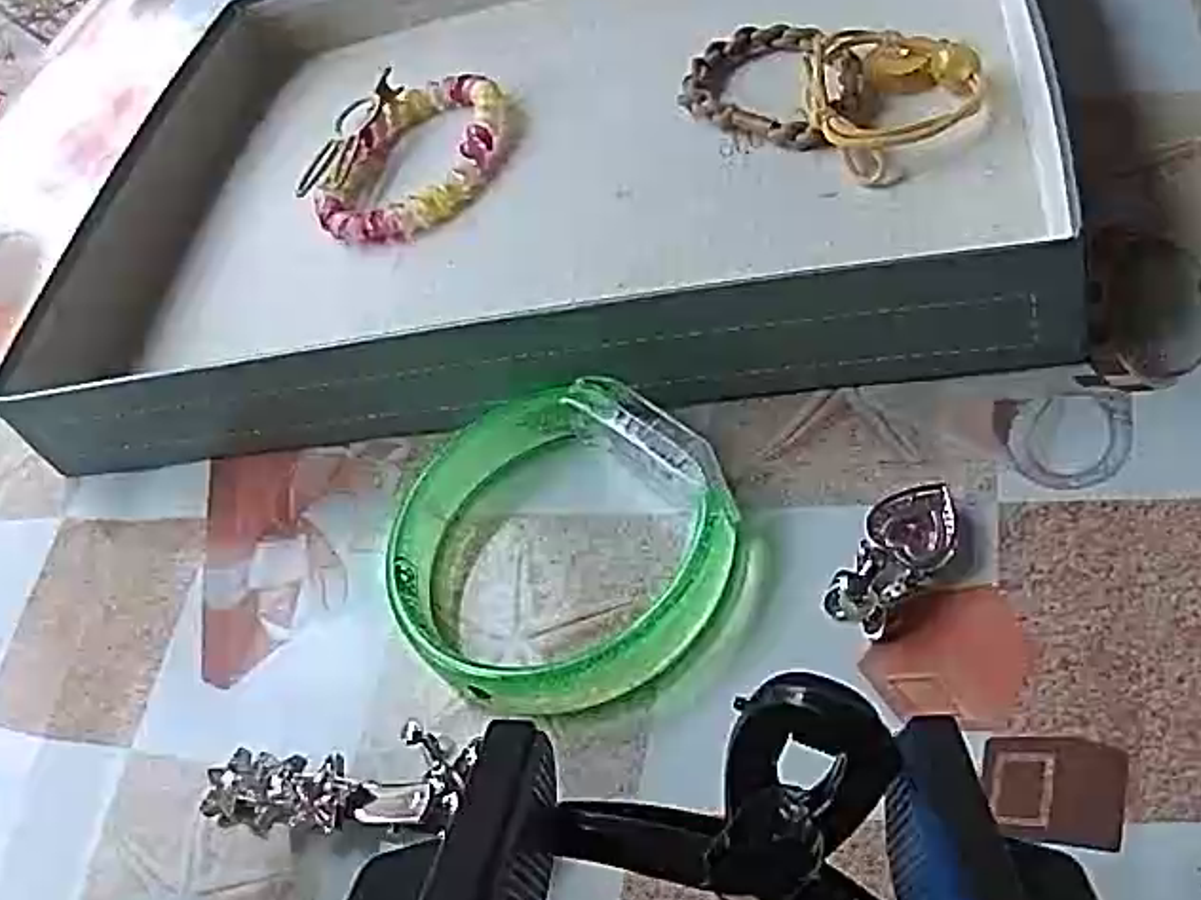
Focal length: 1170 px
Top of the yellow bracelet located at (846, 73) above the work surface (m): 0.019
